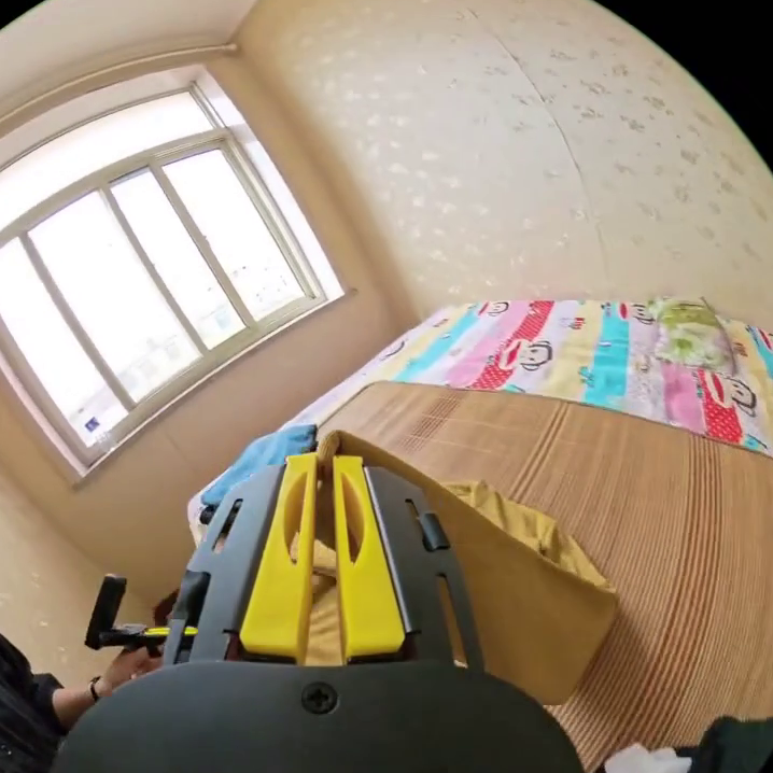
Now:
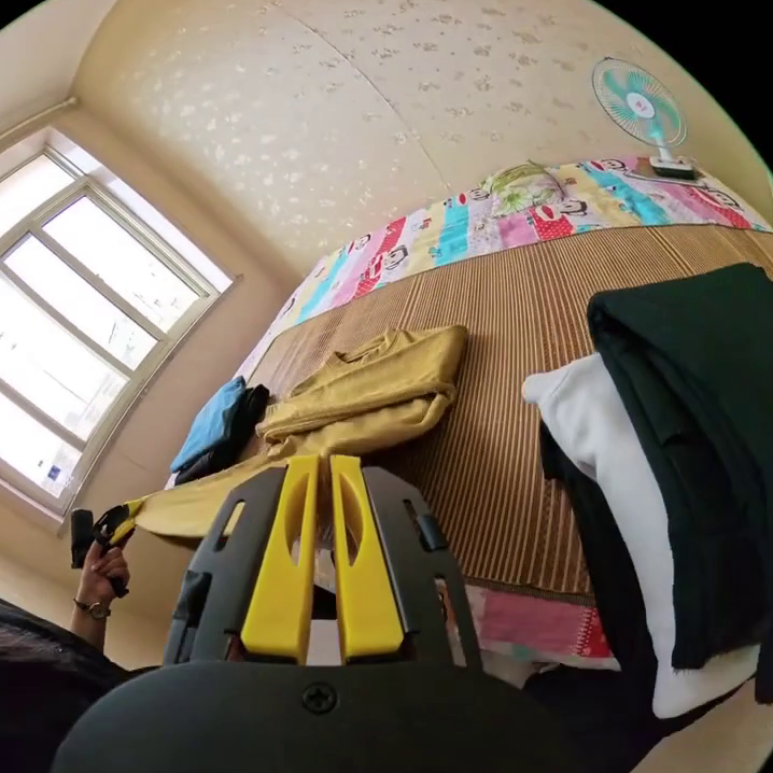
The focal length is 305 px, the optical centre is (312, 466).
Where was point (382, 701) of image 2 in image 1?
on the gripper
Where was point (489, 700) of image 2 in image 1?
on the gripper
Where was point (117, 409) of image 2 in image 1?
[179, 383]
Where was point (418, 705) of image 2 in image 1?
on the gripper
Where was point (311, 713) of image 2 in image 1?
on the gripper
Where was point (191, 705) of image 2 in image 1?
on the gripper
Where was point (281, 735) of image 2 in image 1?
on the gripper
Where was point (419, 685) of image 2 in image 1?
on the gripper
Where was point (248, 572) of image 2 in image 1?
on the gripper
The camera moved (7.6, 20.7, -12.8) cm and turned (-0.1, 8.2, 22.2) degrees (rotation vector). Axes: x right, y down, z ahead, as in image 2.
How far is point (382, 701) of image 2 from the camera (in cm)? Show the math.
Same point in image 1: it moves with the camera, so can't triangulate
Depth ≈ 4.3 cm
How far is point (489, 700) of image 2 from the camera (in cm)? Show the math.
Same point in image 1: it moves with the camera, so can't triangulate
Depth ≈ 4.1 cm
